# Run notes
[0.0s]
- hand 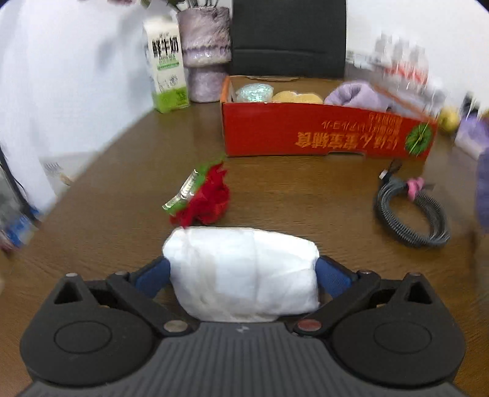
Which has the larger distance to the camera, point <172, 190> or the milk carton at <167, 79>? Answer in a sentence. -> The milk carton at <167, 79> is the farther one.
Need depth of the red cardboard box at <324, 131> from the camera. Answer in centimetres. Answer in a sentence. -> Its depth is about 25.9 centimetres.
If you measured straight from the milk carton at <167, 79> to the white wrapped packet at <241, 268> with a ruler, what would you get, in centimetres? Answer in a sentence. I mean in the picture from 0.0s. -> The distance is about 47.0 centimetres.
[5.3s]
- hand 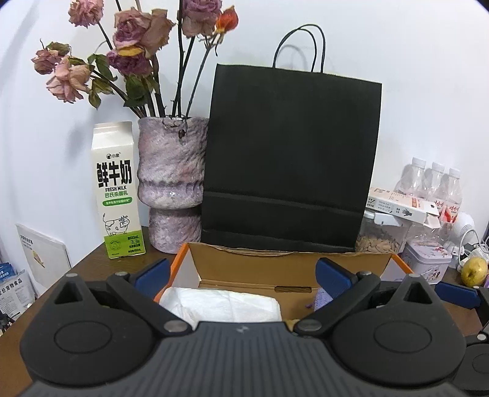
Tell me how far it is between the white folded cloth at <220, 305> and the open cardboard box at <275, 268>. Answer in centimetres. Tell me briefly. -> roughly 14.0 centimetres
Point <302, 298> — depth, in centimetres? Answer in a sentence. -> Its depth is about 31.3 centimetres.
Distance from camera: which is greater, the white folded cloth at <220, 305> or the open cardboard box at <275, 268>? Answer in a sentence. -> The open cardboard box, it's more distant.
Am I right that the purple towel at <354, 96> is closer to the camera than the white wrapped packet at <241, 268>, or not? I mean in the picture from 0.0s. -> no
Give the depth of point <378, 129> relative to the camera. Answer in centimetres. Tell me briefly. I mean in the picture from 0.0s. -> Roughly 25.5 centimetres.
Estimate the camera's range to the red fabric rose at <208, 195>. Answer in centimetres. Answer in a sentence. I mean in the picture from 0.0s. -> The camera is 17.4 centimetres from the red fabric rose at <208, 195>.
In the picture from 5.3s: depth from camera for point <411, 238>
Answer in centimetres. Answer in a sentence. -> It's about 38.1 centimetres away.
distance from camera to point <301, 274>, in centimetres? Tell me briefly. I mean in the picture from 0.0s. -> About 12.8 centimetres.
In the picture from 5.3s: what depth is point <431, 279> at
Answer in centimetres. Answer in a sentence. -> The camera is 31.8 centimetres from point <431, 279>.
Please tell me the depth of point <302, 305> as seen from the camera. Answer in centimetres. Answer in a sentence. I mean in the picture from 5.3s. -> That's 29.8 centimetres.
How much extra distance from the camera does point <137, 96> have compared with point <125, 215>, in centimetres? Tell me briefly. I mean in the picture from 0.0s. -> About 40.2 centimetres.
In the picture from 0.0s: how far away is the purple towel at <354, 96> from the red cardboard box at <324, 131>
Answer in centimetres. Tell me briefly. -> Close to 13.0 centimetres.
